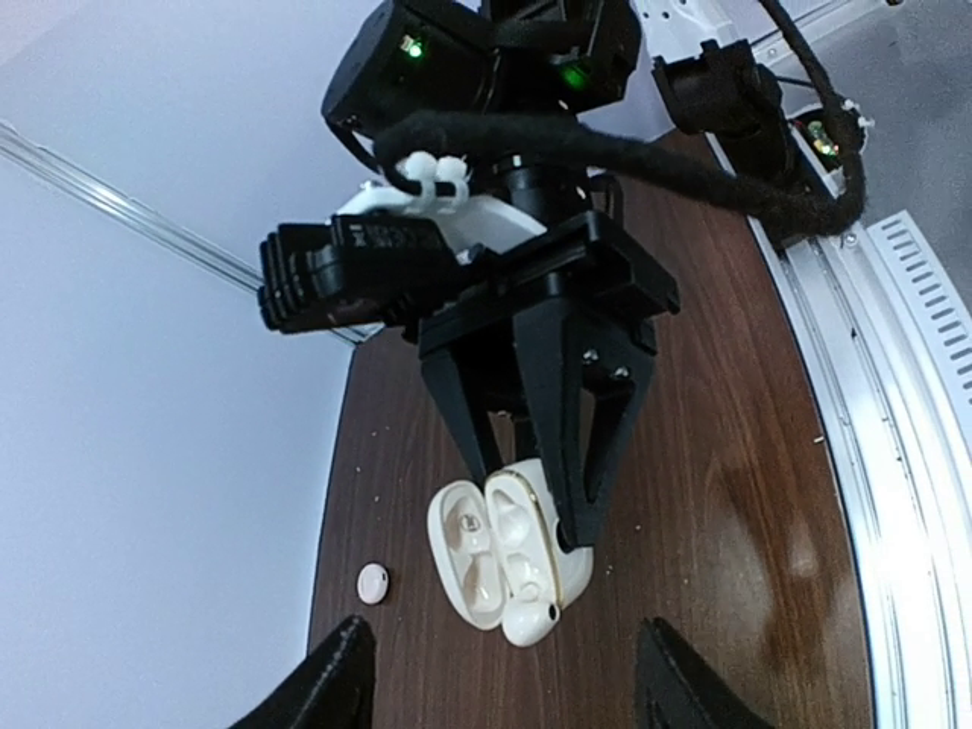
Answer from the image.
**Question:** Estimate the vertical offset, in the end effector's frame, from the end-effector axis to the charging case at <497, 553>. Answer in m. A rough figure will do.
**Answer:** 0.04 down

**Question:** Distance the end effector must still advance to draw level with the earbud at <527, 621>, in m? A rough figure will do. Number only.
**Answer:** 0.04

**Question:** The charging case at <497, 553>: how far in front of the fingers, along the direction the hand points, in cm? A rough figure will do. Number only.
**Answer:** 7

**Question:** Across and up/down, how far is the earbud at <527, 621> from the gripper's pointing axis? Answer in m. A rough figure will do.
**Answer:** 0.01 right and 0.04 down

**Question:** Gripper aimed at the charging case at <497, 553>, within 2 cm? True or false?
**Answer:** false

